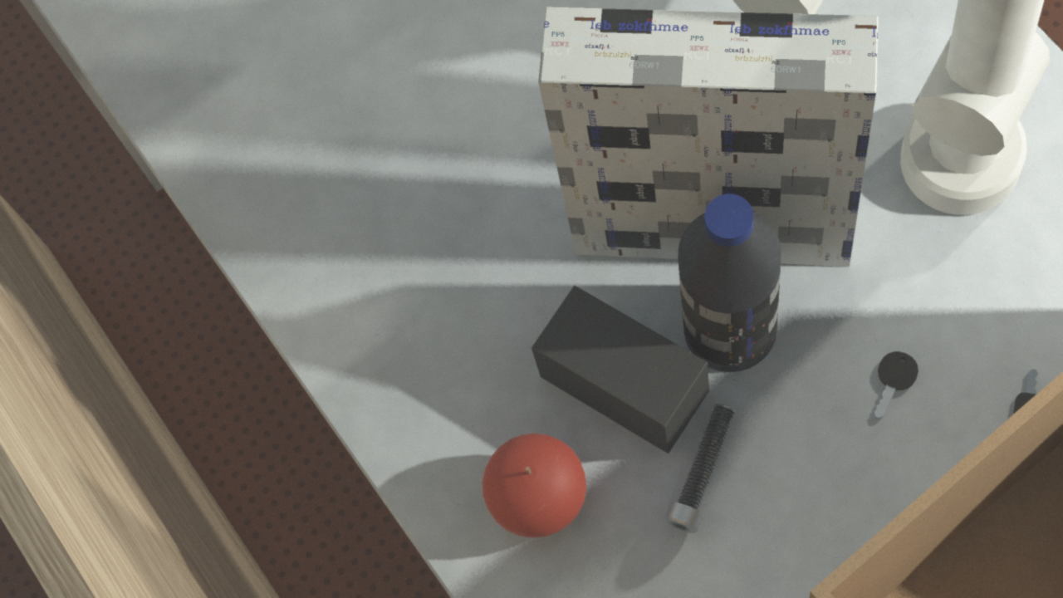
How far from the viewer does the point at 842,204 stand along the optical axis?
122.3 centimetres

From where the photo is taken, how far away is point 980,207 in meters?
1.315

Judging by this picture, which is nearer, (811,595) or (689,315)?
(811,595)

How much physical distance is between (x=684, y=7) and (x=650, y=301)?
244 millimetres

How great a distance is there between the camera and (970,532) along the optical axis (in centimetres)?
124.4

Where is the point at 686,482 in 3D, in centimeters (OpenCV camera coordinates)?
(10.7, 12.7, 126.5)

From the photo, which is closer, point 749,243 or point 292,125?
point 749,243

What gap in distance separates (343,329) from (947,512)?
47.0 cm

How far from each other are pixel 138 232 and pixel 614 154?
106.2cm

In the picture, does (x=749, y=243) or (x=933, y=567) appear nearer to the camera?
(x=749, y=243)

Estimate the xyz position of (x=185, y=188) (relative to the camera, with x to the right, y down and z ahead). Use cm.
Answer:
(-26.6, -8.5, 140.4)

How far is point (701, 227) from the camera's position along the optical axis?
1.163 metres

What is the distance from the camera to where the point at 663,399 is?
4.050 ft

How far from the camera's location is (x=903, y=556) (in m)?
1.130

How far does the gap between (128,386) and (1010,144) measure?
3.258 feet

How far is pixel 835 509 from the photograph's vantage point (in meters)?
1.262

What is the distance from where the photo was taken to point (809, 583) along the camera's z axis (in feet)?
4.087
